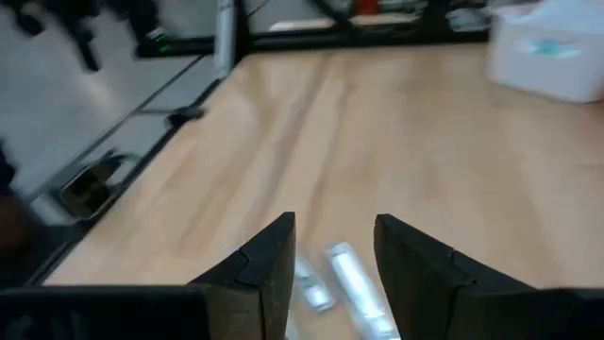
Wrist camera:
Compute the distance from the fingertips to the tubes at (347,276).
Roughly 5.2 inches.
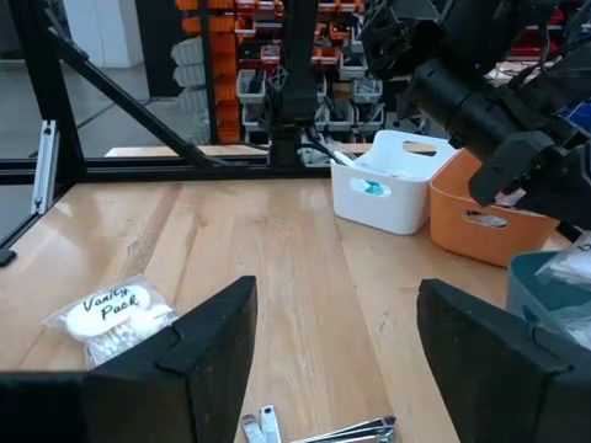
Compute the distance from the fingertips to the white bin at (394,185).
Roughly 16.0 inches.
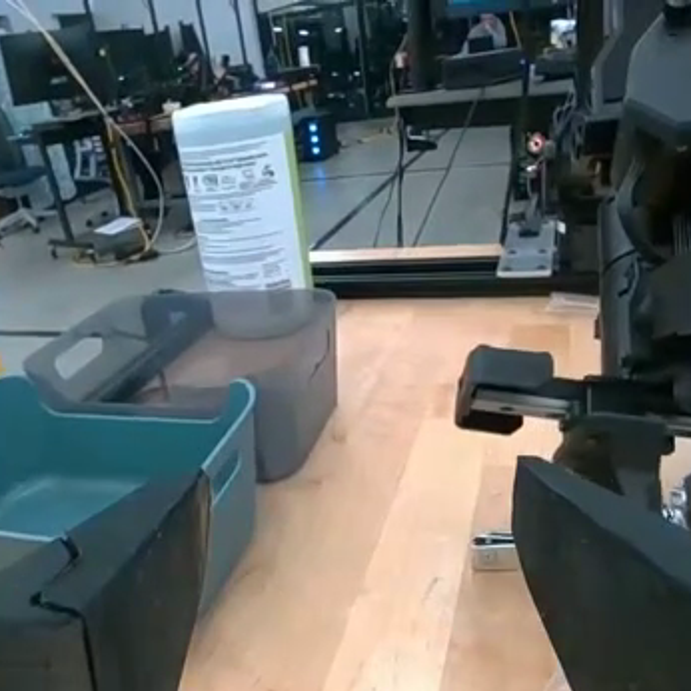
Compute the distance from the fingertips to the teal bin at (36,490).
Roughly 14.7 inches.
